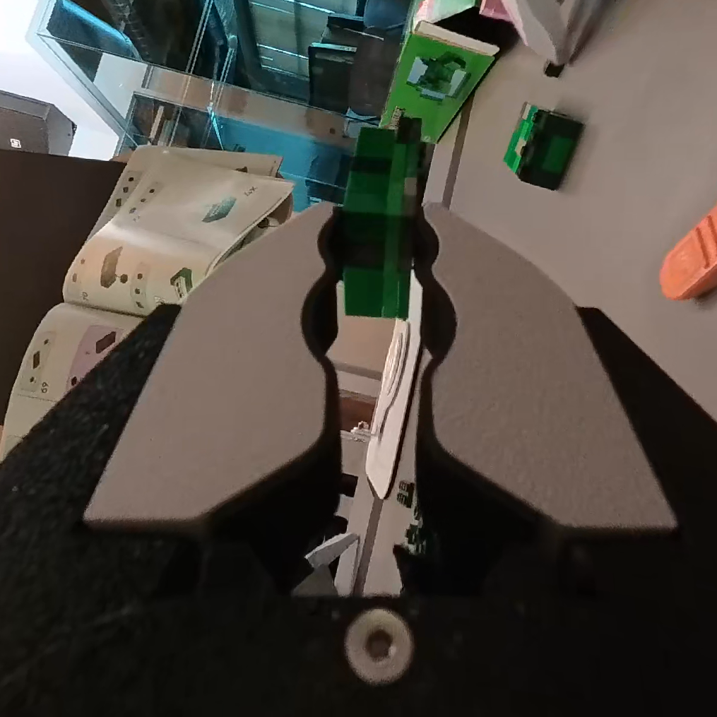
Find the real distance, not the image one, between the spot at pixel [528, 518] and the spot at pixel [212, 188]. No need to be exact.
22 inches
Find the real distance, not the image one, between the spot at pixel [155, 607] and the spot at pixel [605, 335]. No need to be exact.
3 inches
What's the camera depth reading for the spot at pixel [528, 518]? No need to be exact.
3 inches
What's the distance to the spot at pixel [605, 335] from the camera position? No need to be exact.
4 inches
